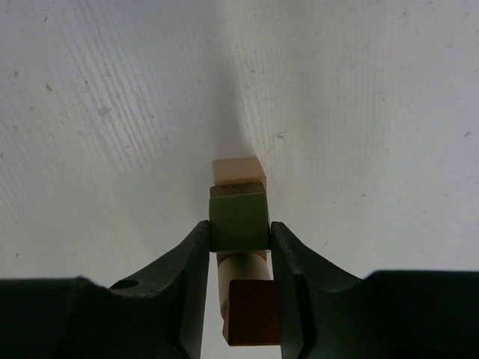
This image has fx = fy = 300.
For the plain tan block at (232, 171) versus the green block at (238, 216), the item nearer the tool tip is the green block.
